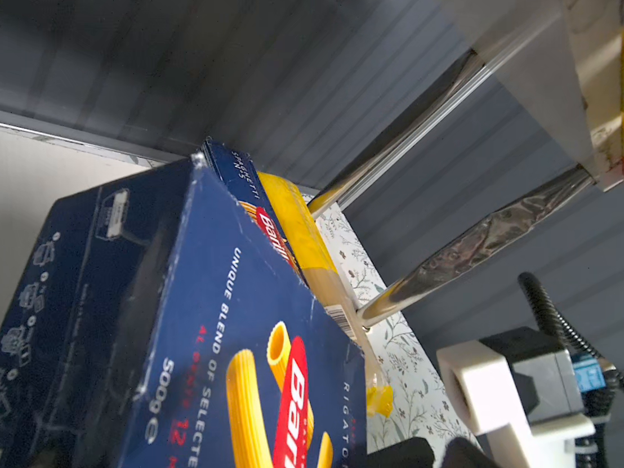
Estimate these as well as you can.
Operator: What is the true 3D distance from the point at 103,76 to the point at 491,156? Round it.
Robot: 67 cm
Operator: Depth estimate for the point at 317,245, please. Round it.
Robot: 46 cm
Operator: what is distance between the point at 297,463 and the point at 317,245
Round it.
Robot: 32 cm
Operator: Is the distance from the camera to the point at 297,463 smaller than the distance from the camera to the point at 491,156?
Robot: yep
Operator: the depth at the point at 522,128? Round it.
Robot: 74 cm
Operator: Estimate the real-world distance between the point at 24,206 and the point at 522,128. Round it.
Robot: 77 cm
